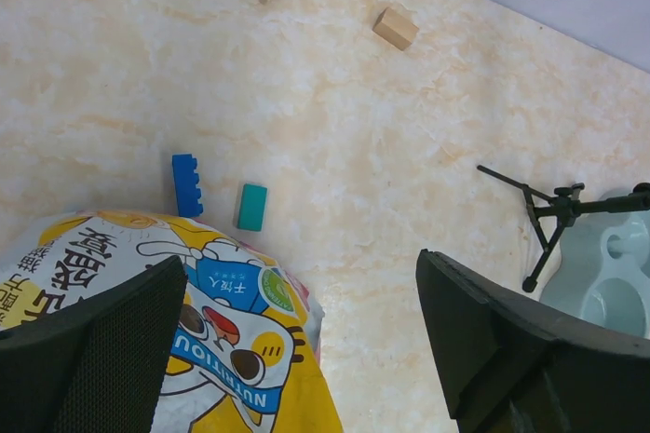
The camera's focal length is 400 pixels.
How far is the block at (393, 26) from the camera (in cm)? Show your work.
Physical size ≈ 5.3 cm
Endpoints: (379, 17), (413, 40)
Size in pixels = √((413 - 379)² + (40 - 17)²) = 41 px
Depth = focal length · physical size / size in pixels = 400 · 5.3 / 41 = 51.7 cm
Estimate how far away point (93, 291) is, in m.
0.223
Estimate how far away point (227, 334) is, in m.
0.246
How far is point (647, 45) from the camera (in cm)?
63.2
